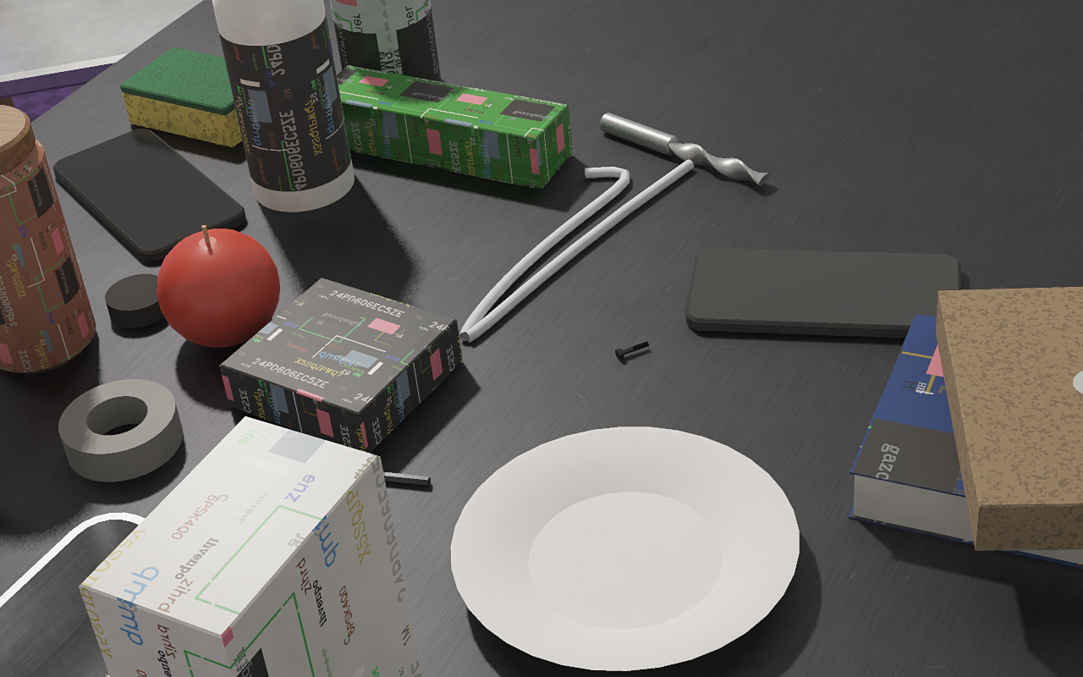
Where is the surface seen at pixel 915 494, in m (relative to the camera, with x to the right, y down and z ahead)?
(0.172, 0.072, 0.798)

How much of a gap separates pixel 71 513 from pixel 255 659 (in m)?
0.327

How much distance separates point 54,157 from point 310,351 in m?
0.345

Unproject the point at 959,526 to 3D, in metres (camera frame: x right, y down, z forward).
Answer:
(0.192, 0.087, 0.799)

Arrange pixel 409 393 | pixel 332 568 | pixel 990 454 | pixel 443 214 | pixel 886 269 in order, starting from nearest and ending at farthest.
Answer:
pixel 332 568, pixel 990 454, pixel 409 393, pixel 886 269, pixel 443 214

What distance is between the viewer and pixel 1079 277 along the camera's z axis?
0.957m

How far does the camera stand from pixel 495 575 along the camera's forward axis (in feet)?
2.609

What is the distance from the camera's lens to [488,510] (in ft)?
2.713

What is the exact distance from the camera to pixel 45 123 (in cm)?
120.1

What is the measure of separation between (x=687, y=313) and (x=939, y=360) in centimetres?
14.8

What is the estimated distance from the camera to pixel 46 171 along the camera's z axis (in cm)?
92.0

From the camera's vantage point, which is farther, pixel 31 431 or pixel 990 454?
pixel 31 431

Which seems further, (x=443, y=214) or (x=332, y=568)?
(x=443, y=214)

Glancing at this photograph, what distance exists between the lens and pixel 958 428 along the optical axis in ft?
2.631

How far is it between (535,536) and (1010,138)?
1.465 ft

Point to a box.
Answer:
(454, 127)

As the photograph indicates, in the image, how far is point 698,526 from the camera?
0.819 m

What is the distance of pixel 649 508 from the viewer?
0.833 m
